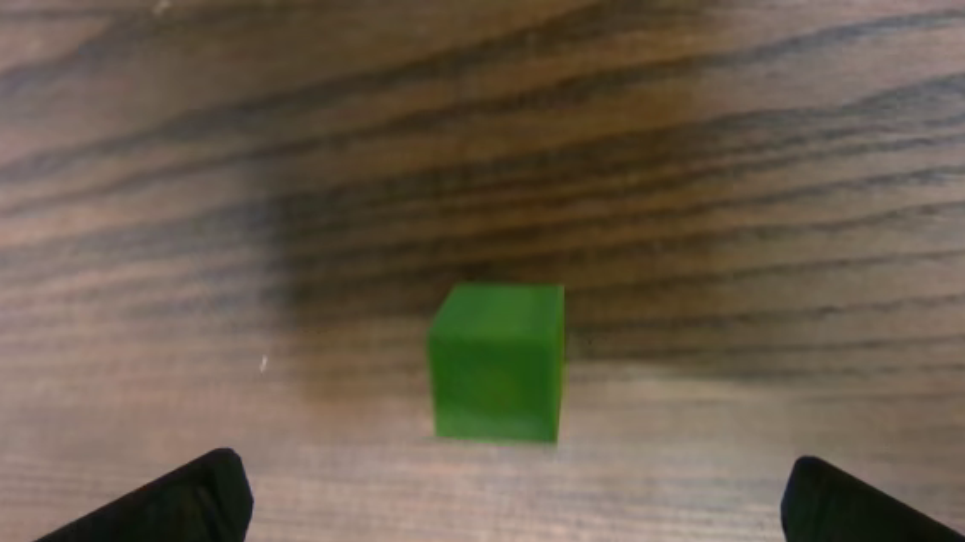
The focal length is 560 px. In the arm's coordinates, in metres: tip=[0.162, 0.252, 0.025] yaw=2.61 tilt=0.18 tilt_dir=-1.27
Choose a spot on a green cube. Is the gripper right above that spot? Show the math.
Green cube: pixel (498, 326)
Going straight down, the gripper lands at: (525, 435)
Error right in the picture: about -0.006 m
Error up in the picture: about 0.022 m
Picture right, in the arm's axes = (cos(yaw), sin(yaw)) = (cos(2.61), sin(2.61)) = (-0.862, 0.507)
Picture up, in the arm's axes = (-sin(yaw), cos(yaw)) = (-0.507, -0.862)
Move = error right * picture right + error up * picture up = -0.006 * (-0.862, 0.507) + 0.022 * (-0.507, -0.862) = (-0.006, -0.022) m
New position = tip + move = (0.162, 0.252) + (-0.006, -0.022) = (0.156, 0.230) m
Length of the move = sqrt((-0.006)^2 + (-0.022)^2) = 0.023 m
Lined up (within 0.02 m)? 0.023 >= 0.02, so no
